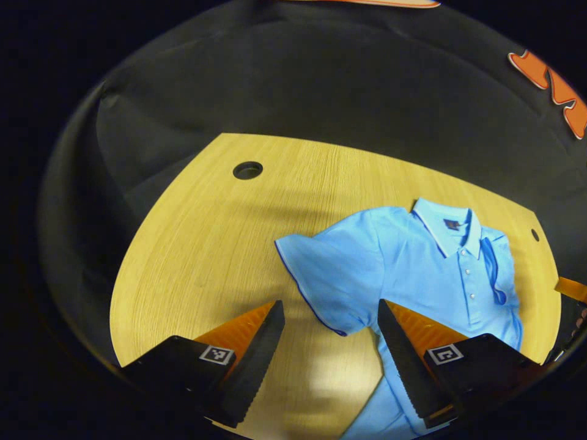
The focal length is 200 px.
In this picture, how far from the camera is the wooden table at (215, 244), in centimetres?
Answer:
Approximately 26.6 centimetres.
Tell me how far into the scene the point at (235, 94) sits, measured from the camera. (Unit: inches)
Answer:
Approximately 12.4 inches.
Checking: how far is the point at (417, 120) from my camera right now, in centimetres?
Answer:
Approximately 27.2 centimetres.
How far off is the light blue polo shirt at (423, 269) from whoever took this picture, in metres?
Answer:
Approximately 0.222 metres.
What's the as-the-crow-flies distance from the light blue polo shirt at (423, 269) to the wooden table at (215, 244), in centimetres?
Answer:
Approximately 29.9 centimetres.
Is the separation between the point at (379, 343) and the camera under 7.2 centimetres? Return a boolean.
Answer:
False
